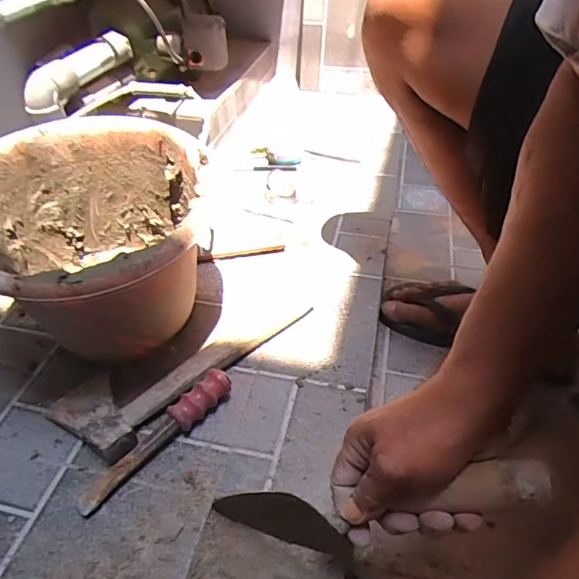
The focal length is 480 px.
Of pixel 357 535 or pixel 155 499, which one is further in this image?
pixel 155 499

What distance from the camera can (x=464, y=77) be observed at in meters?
0.491

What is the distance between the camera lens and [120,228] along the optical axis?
2.204ft

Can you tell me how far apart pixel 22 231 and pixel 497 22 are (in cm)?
57.2

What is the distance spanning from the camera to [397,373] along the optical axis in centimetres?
65.0

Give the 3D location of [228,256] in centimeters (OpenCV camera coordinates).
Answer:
(-9.0, -4.9, 70.6)

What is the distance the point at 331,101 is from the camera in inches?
48.33

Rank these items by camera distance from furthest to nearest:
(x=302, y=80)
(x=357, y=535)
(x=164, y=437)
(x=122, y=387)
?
1. (x=302, y=80)
2. (x=122, y=387)
3. (x=164, y=437)
4. (x=357, y=535)

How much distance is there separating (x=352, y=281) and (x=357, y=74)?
75.2 centimetres

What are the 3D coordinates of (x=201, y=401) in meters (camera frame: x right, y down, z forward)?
(-0.092, 0.117, 0.497)

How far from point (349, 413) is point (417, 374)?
6.72 inches

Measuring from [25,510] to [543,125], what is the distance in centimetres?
54.4

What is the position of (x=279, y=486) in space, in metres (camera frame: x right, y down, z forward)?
(-0.009, 0.190, 0.460)

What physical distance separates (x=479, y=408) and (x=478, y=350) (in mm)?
38

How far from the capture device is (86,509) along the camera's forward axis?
439 mm

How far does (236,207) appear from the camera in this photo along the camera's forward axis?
78.2 cm

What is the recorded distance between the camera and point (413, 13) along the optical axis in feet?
1.525

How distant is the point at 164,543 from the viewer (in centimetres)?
42.2

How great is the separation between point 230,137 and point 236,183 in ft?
0.702

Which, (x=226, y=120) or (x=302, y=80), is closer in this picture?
(x=226, y=120)

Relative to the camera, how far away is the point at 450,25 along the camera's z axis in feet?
1.516

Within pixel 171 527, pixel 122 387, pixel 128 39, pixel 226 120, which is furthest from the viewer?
pixel 226 120

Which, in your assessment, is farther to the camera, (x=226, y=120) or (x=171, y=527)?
(x=226, y=120)
